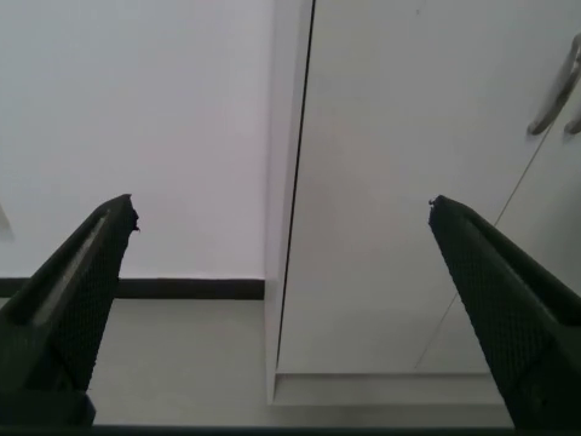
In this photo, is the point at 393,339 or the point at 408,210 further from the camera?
the point at 393,339

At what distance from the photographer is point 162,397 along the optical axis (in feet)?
2.253

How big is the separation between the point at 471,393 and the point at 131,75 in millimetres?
827

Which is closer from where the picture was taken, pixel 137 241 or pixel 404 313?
pixel 404 313

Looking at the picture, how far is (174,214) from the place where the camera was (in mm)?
682

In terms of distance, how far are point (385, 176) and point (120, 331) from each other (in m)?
0.632

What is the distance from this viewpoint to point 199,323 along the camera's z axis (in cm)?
78.9

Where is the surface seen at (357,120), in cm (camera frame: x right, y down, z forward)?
(5.5, -8.2, 33.8)

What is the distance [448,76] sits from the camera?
32.7cm

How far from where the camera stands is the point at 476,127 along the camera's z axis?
1.185 ft

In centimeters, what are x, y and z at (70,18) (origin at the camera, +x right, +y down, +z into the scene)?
(-28.6, -26.0, 48.2)

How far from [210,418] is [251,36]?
617 mm

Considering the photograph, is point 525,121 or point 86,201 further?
point 86,201

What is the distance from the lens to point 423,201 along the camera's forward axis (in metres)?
0.411

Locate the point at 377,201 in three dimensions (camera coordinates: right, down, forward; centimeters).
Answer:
(8.5, -1.6, 40.2)

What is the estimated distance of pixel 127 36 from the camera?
50.4 cm

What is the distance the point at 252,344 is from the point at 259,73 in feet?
1.676

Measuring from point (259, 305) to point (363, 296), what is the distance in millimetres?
373

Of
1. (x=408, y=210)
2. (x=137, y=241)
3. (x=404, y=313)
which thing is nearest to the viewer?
(x=408, y=210)

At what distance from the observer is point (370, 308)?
1.740ft

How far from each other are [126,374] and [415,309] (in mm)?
530

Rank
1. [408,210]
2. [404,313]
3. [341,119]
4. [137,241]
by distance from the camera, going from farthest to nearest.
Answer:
[137,241] > [404,313] > [408,210] > [341,119]

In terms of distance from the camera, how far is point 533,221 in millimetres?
447
